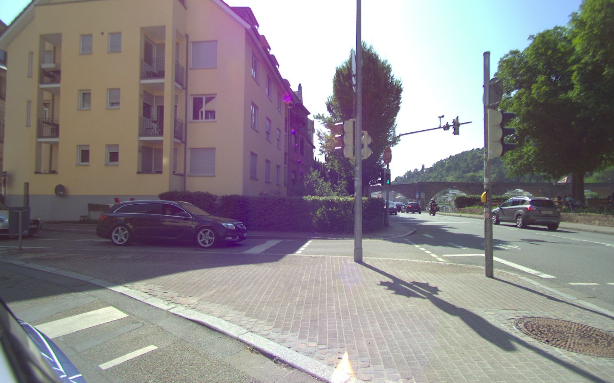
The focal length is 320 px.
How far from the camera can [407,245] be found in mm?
11235

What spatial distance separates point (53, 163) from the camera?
703 inches

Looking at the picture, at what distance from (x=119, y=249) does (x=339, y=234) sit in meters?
8.59

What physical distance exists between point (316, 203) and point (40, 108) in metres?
15.4

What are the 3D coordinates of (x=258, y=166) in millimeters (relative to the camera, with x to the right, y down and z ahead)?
(-2616, -1438, 19300)

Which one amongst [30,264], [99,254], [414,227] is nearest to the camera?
[30,264]

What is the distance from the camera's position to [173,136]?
15.9 meters

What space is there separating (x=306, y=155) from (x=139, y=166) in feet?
68.7

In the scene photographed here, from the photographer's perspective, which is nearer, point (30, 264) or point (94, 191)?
point (30, 264)

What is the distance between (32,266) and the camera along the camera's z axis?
21.7ft

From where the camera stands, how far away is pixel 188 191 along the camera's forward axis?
15796 millimetres

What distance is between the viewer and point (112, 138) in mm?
15896

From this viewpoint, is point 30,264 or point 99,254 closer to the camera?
point 30,264

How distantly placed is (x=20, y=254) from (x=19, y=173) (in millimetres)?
14222

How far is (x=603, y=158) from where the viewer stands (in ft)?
84.8

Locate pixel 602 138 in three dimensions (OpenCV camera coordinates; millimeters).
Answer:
(24576, -4101, 26080)

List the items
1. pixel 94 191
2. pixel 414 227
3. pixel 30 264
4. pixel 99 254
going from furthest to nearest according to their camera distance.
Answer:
pixel 414 227 > pixel 94 191 > pixel 99 254 > pixel 30 264

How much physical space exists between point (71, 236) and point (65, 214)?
4416 mm

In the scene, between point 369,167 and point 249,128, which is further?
point 369,167

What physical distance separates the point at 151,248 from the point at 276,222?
5.90 meters

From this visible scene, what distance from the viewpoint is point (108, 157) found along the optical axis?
1606cm

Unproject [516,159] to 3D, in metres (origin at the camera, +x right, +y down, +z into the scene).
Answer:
(21.07, -2.99, 31.36)

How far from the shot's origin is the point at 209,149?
16.7 metres
